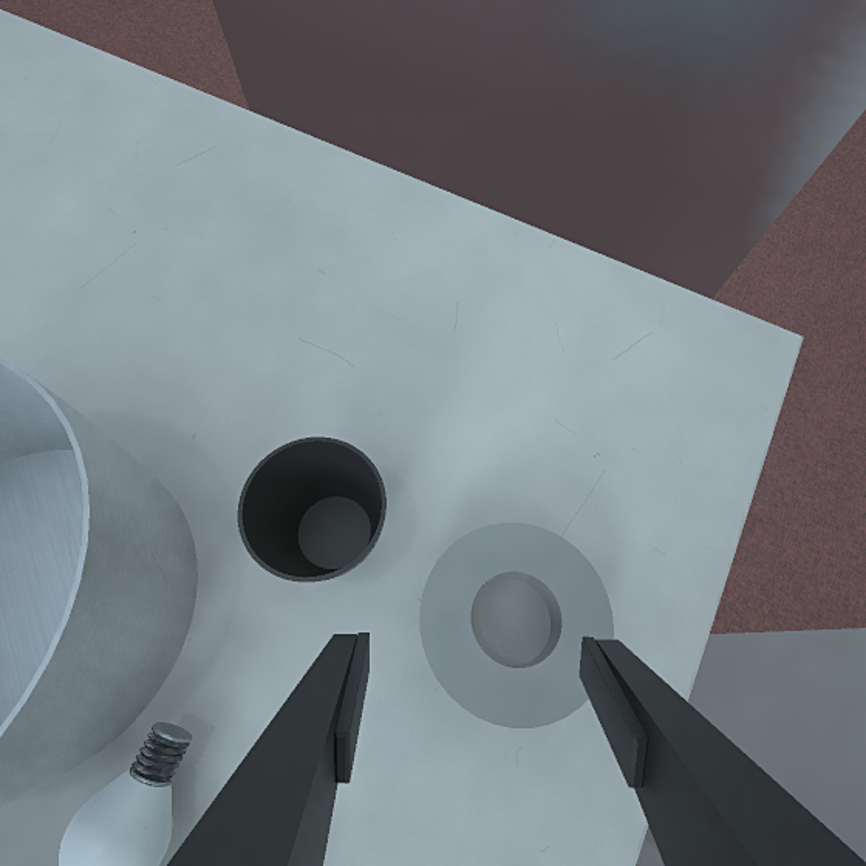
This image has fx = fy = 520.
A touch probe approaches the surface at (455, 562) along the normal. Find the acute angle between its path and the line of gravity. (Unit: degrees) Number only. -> 0
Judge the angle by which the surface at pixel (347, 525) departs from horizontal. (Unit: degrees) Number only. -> 0
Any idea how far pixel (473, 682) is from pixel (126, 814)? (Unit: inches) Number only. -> 4
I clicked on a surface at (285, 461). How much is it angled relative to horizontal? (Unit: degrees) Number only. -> 81
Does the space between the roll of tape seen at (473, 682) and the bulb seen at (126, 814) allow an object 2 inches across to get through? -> yes
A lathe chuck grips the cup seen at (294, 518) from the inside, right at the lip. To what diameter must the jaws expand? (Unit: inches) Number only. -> 2
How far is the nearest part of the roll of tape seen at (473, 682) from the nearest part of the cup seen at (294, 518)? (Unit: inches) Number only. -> 1
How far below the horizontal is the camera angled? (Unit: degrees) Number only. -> 68
